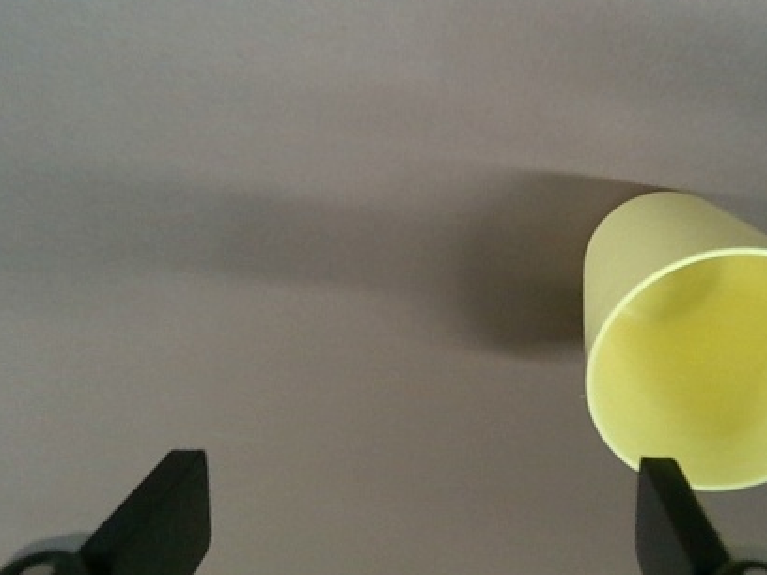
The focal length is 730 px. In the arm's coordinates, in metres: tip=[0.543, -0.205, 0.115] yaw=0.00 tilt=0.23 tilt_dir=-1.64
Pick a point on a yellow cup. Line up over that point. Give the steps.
Yellow cup: pixel (724, 344)
Where the gripper would land: (447, 286)
Gap right in the picture ≈ 0.098 m
Gap up in the picture ≈ -0.010 m
Picture right, in the arm's axes = (cos(yaw), sin(yaw)) = (cos(0.00), sin(0.00)) = (1.000, 0.000)
Picture up, in the arm's axes = (-sin(yaw), cos(yaw)) = (0.000, 1.000)
Move = gap right × picture right + gap up × picture up = 0.098 × (1.000, 0.000) + (-0.010) × (0.000, 1.000) = (0.098, -0.010) m
Target = tip + move = (0.543, -0.205) + (0.098, -0.010) = (0.641, -0.215) m
Length of the move = √(0.098² + (-0.010)²) = 0.099 m
Lined up before moving (within 0.02 m)? 0.099 ≥ 0.02, so no
